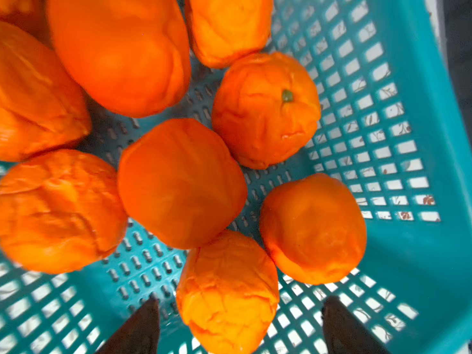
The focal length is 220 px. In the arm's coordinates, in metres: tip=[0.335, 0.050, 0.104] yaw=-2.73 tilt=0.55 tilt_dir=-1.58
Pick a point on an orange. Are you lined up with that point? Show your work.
Orange: at (227, 295)
Where the gripper would land: (234, 287)
Gap right in the picture ≈ -0.003 m
Gap up in the picture ≈ -0.003 m
Picture right, in the arm's axes = (cos(yaw), sin(yaw)) = (cos(-2.73), sin(-2.73)) = (-0.916, -0.400)
Picture up, in the arm's axes = (-sin(yaw), cos(yaw)) = (0.400, -0.916)
Move = gap right × picture right + gap up × picture up = -0.003 × (-0.916, -0.400) + (-0.003) × (0.400, -0.916) = (0.002, 0.004) m
New position = tip + move = (0.335, 0.050) + (0.002, 0.004) = (0.337, 0.054) m
Length of the move = √(0.002² + 0.004²) = 0.004 m
Lined up (within 0.02 m)? 0.004 < 0.02, so yes
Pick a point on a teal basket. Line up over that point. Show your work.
Teal basket: at (28, 323)
Where the gripper would land: (234, 287)
Gap right in the picture ≈ -0.114 m
Gap up in the picture ≈ -0.022 m
Picture right, in the arm's axes = (cos(yaw), sin(yaw)) = (cos(-2.73), sin(-2.73)) = (-0.916, -0.400)
Picture up, in the arm's axes = (-sin(yaw), cos(yaw)) = (0.400, -0.916)
Move = gap right × picture right + gap up × picture up = -0.114 × (-0.916, -0.400) + (-0.022) × (0.400, -0.916) = (0.096, 0.066) m
New position = tip + move = (0.335, 0.050) + (0.096, 0.066) = (0.431, 0.116) m
Length of the move = √(0.096² + 0.066²) = 0.116 m
Lined up to begin with (within 0.02 m)? 0.116 ≥ 0.02, so no
